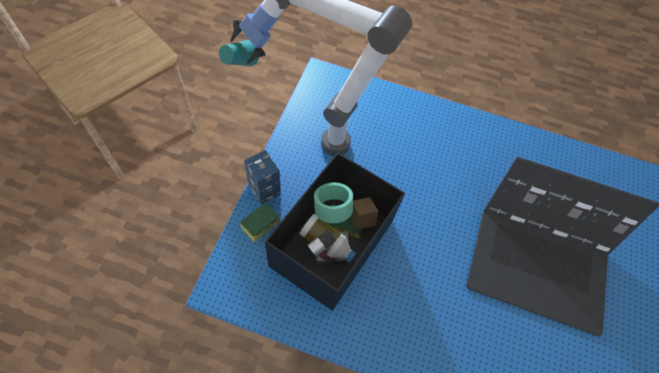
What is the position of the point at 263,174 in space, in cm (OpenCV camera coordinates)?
(-16.9, -3.1, 119.1)

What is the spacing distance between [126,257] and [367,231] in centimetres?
110.2

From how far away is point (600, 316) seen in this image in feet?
3.917

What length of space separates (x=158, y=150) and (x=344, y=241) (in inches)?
51.48

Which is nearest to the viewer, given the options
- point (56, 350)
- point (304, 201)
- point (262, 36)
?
point (304, 201)

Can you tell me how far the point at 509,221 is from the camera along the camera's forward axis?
1.308m

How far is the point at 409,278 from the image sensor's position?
4.006 ft

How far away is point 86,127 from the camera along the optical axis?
1.700 meters

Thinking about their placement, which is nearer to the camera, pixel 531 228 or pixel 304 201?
pixel 304 201

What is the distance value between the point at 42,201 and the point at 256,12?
1359 mm

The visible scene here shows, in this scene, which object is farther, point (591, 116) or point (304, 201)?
point (591, 116)

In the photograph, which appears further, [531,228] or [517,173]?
[531,228]

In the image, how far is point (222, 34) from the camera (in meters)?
2.483

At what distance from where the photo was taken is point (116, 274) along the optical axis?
1833 millimetres

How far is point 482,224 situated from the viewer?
4.259 ft

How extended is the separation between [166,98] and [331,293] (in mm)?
1582

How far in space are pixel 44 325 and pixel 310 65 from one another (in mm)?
1352

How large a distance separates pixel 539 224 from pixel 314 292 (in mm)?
646

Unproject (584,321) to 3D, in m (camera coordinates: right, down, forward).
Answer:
(0.642, 0.340, 1.185)

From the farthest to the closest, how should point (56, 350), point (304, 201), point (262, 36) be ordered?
point (56, 350) > point (262, 36) > point (304, 201)

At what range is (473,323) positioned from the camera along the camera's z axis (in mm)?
1176

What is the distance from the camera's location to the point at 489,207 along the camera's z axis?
129.8 cm

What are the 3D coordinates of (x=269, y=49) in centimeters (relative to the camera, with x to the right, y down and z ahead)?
(-31.5, -71.7, 245.4)
